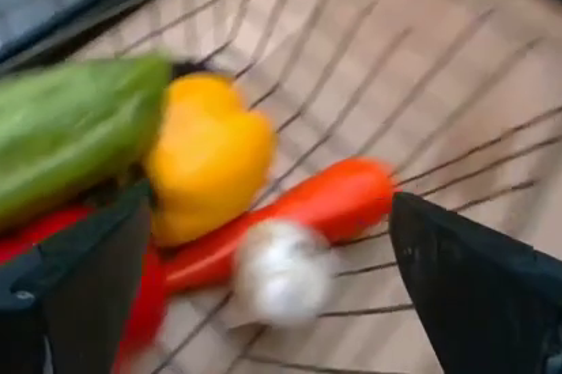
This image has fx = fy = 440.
**What distance along the pointing axis separates the jaws from the carrot at x=317, y=204?**
11.4 cm

**How do I reposition the tool tip sideways and up or down so it's aimed at the garlic bulb at x=283, y=272?**
Right 1.2 cm; down 6.9 cm

**In 3D, how far are the fingertips from the pepper at x=209, y=154?**
10.4 cm

